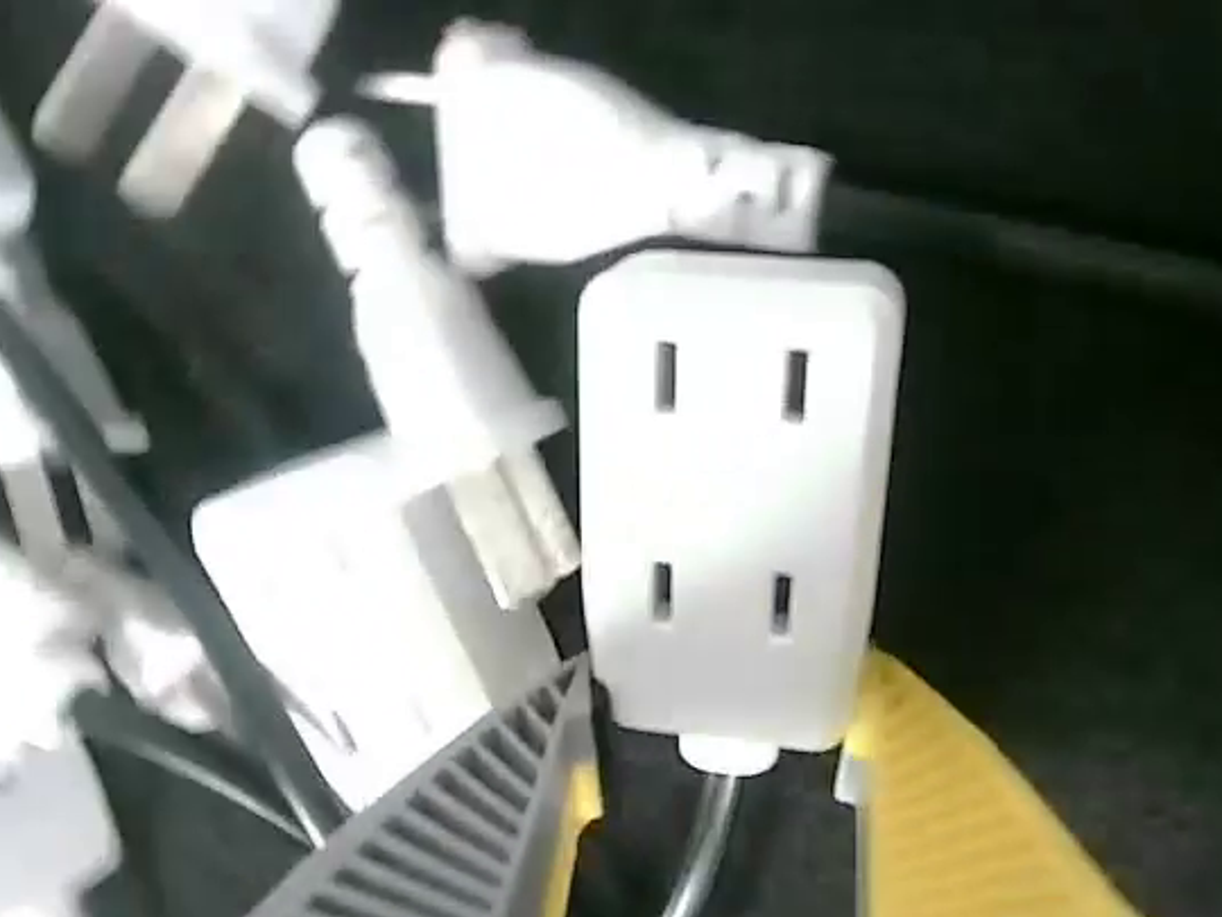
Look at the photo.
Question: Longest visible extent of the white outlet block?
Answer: around 0.059 metres

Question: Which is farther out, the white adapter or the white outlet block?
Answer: the white adapter

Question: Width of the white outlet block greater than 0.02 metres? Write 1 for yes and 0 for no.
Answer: 1

